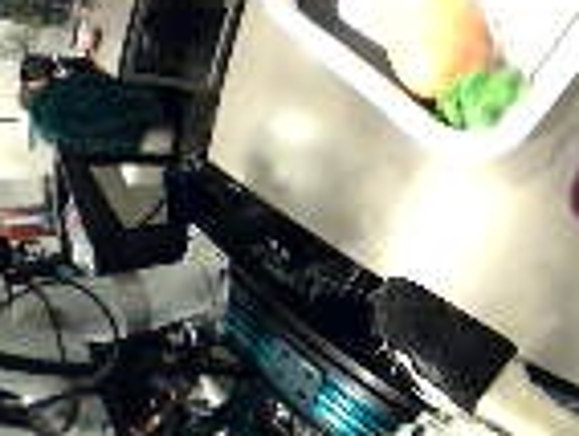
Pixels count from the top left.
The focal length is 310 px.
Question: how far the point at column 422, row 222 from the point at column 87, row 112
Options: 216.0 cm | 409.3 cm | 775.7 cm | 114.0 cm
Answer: 216.0 cm

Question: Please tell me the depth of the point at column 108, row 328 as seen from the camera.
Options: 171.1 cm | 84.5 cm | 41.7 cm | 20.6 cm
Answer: 41.7 cm

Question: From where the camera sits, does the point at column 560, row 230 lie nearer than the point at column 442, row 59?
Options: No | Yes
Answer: No

